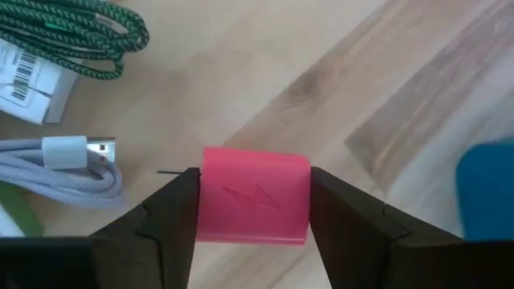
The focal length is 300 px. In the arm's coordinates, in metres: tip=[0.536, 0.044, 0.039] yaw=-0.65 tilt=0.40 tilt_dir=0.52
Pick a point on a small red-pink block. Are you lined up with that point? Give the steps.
Small red-pink block: pixel (253, 196)
Going straight down, the gripper lands at: (253, 177)
Gap right in the picture ≈ -0.002 m
Gap up in the picture ≈ -0.005 m
Picture right, in the arm's axes = (cos(yaw), sin(yaw)) = (cos(-0.65), sin(-0.65)) = (0.796, -0.605)
Picture up, in the arm's axes = (-sin(yaw), cos(yaw)) = (0.605, 0.796)
Move = gap right * picture right + gap up * picture up = -0.002 * (0.796, -0.605) + (-0.005) * (0.605, 0.796) = (-0.005, -0.003) m
Target = tip + move = (0.536, 0.044) + (-0.005, -0.003) = (0.531, 0.041) m
Distance to move = sqrt((-0.005)^2 + (-0.003)^2) = 0.006 m
Lined up (within 0.02 m)? 0.006 < 0.02, so yes
